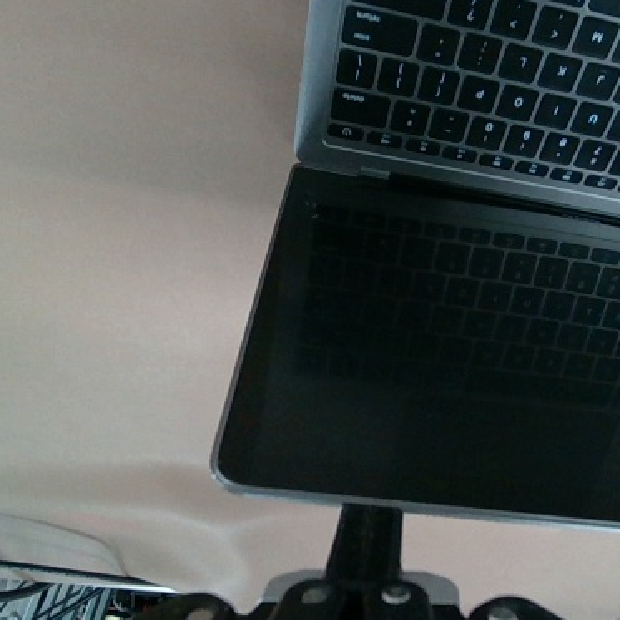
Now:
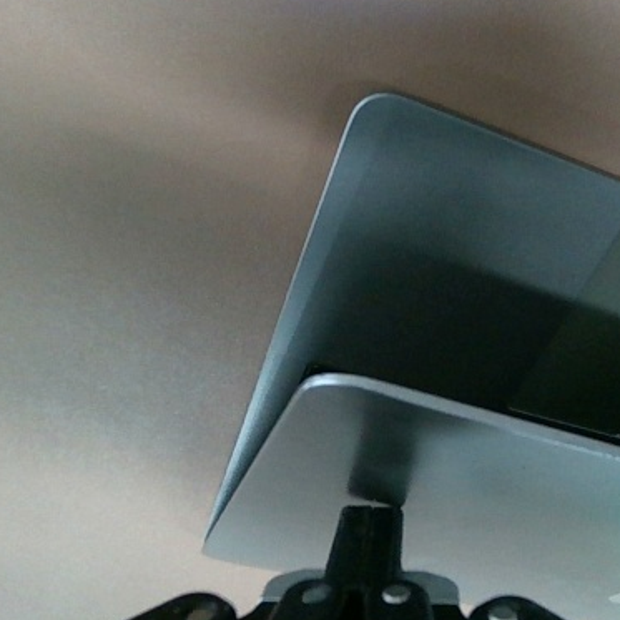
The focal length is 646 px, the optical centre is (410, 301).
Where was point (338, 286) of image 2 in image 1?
out of view
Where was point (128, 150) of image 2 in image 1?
out of view
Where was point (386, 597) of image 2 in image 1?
on the gripper
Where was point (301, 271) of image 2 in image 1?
out of view
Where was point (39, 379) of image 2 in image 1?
out of view
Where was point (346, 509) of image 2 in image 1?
on the gripper
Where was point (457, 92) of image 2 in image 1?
out of view
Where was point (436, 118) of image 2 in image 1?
out of view
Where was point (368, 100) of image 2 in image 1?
out of view
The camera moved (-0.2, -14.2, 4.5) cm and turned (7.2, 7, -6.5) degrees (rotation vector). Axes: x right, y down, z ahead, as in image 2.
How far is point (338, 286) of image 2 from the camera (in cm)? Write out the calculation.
Match in image 1: out of view, so can't triangulate
Depth by eye ~ 19.7 cm
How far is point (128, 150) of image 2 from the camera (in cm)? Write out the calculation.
Match in image 1: out of view, so can't triangulate
Depth by eye ~ 17.4 cm
